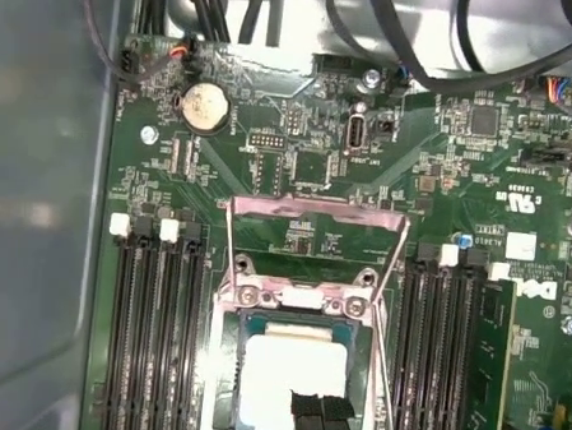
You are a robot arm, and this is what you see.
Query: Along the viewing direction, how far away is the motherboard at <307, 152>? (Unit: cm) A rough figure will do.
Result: 23 centimetres
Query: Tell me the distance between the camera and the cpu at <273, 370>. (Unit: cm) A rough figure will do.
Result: 21 centimetres
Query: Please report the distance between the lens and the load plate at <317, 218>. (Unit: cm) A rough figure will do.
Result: 22 centimetres
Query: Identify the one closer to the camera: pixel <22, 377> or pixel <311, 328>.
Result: pixel <22, 377>
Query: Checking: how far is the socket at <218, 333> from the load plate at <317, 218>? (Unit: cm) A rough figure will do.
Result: 7 centimetres
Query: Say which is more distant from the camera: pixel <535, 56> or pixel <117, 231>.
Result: pixel <535, 56>
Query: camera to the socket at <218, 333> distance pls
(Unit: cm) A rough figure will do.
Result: 22 centimetres
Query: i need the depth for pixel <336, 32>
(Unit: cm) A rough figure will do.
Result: 24 centimetres
